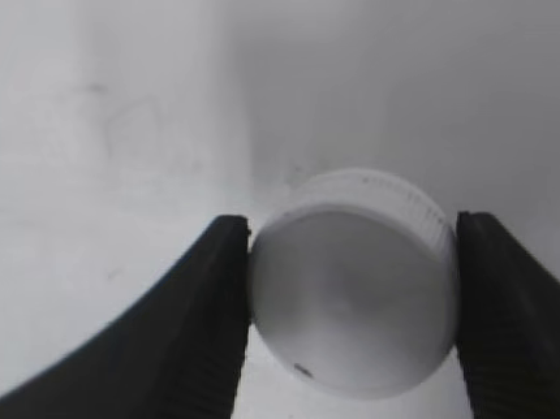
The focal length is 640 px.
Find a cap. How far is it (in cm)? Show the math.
Position in the image: (354, 271)
Edge pixels: (353, 169), (353, 396)
Span in pixels = 396 - 169 = 227 px
Physical span ≈ 4.2 cm
Depth = focal length · physical span / span in pixels = 640 · 4.2 / 227 = 11.8 cm
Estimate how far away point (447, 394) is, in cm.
14.9
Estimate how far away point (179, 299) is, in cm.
8.8
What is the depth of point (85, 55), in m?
0.133
